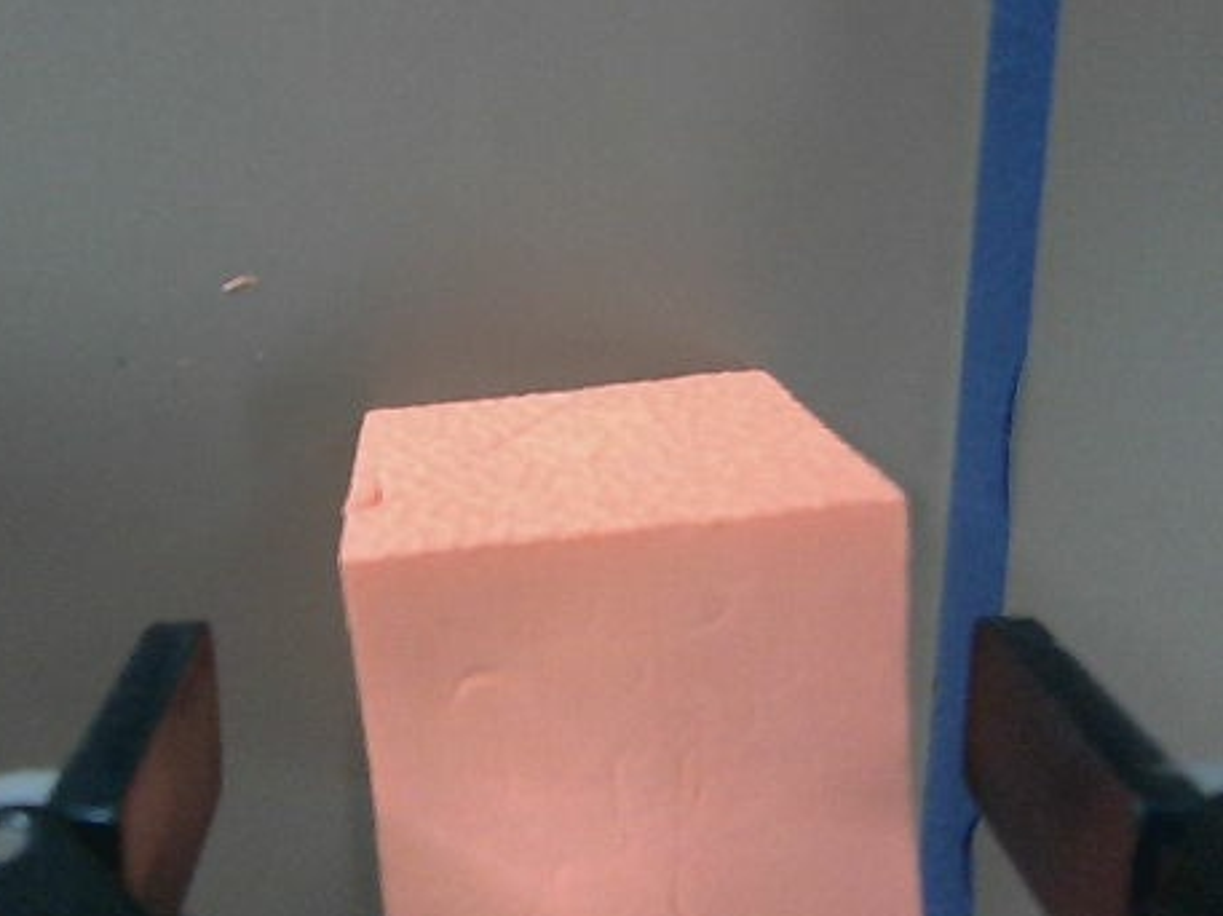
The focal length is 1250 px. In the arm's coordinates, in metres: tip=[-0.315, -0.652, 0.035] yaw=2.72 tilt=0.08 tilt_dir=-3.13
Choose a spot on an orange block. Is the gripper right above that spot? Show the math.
Orange block: pixel (627, 595)
Going straight down, the gripper lands at: (588, 656)
Offset right in the image ~ 0.000 m
Offset up in the image ~ 0.019 m
Image right, in the arm's axes = (cos(yaw), sin(yaw)) = (cos(2.72), sin(2.72)) = (-0.912, 0.409)
Image up, in the arm's axes = (-sin(yaw), cos(yaw)) = (-0.409, -0.912)
Move = offset right * image right + offset up * image up = 0.000 * (-0.912, 0.409) + 0.019 * (-0.409, -0.912) = (-0.008, -0.017) m
Goal = tip + move = (-0.315, -0.652) + (-0.008, -0.017) = (-0.323, -0.669) m
Length of the move = sqrt((-0.008)**2 + (-0.017)**2) = 0.019 m
Lined up (within 0.02 m)? 0.019 < 0.02, so yes
